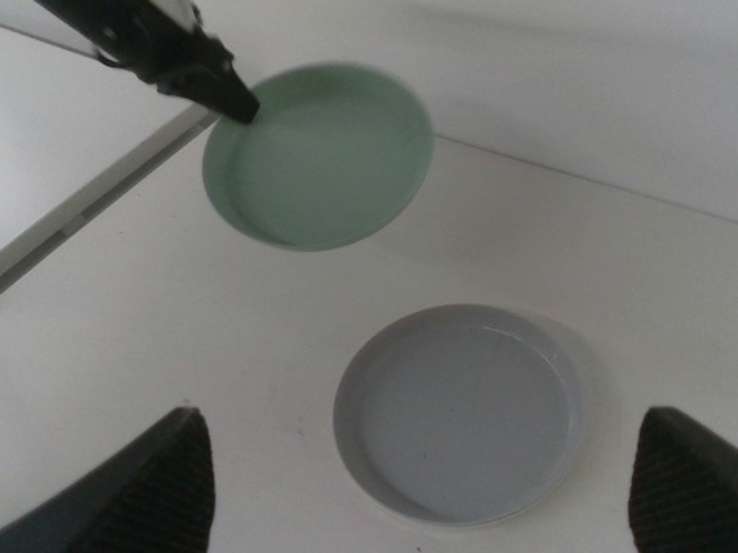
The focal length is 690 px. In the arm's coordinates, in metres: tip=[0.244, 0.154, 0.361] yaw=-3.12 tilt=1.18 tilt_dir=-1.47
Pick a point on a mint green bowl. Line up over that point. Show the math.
Mint green bowl: pixel (315, 171)
Spot straight below the gripper: below the image
Offset right in the image ~ -0.097 m
Offset up in the image ~ 0.385 m
Image right, in the arm's axes = (cos(yaw), sin(yaw)) = (cos(-3.12), sin(-3.12)) = (-1.000, -0.022)
Image up, in the arm's axes = (-sin(yaw), cos(yaw)) = (0.022, -1.000)
Move = offset right * image right + offset up * image up = -0.097 * (-1.000, -0.022) + 0.385 * (0.022, -1.000) = (0.105, -0.383) m
New position = tip + move = (0.244, 0.154) + (0.105, -0.383) = (0.349, -0.229) m
Distance to move = sqrt(0.105**2 + (-0.383)**2) = 0.397 m
Lined up to begin with (within 0.02 m)? 0.397 >= 0.02, so no
